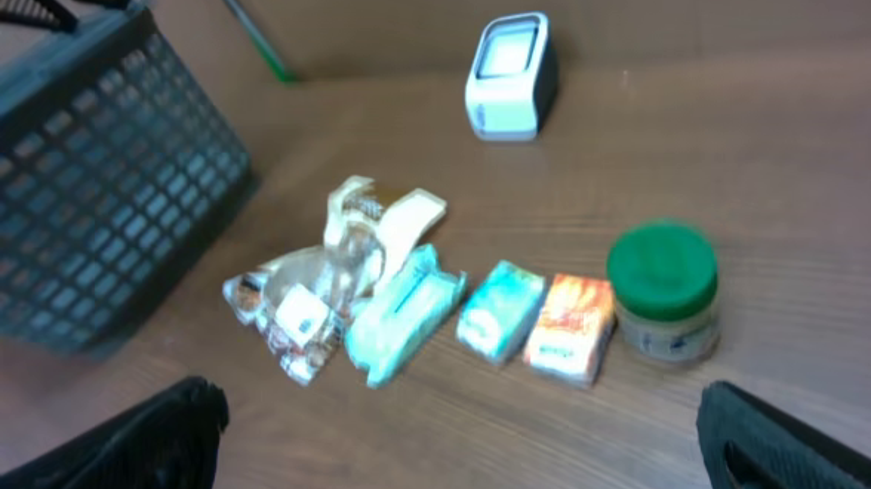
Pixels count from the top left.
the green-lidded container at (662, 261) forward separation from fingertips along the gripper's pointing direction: 0.190 metres
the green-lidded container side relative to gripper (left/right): right
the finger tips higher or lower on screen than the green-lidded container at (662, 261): lower
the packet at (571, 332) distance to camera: 0.352 metres
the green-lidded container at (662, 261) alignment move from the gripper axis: right: 0.118 metres and down: 0.071 metres
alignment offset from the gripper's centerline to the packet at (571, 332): right: 0.073 metres and down: 0.145 metres
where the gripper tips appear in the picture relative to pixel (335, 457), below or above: above
